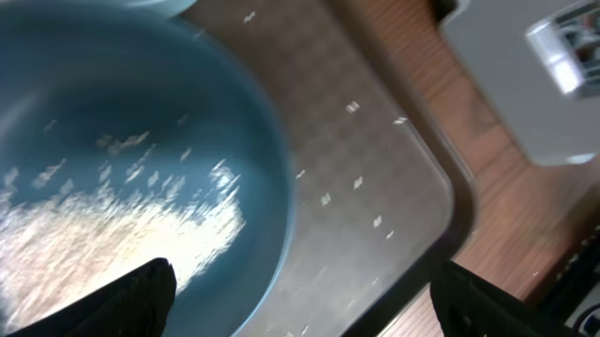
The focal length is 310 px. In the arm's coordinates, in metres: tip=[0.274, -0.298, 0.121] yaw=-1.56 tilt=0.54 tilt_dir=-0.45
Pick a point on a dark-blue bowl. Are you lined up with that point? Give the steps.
Dark-blue bowl: pixel (127, 93)
Spot straight below the gripper: (256, 221)
Error right in the picture ≈ -0.083 m
Error up in the picture ≈ 0.083 m
Picture right, in the arm's axes = (cos(yaw), sin(yaw)) = (cos(-1.56), sin(-1.56)) = (0.011, -1.000)
Picture up, in the arm's axes = (-sin(yaw), cos(yaw)) = (1.000, 0.011)
Move = error right × picture right + error up × picture up = -0.083 × (0.011, -1.000) + 0.083 × (1.000, 0.011) = (0.082, 0.084) m
Target = tip + move = (0.274, -0.298) + (0.082, 0.084) = (0.356, -0.214) m
Length of the move = √(0.082² + 0.084²) = 0.117 m
Lined up (within 0.02 m)? 0.117 ≥ 0.02, so no
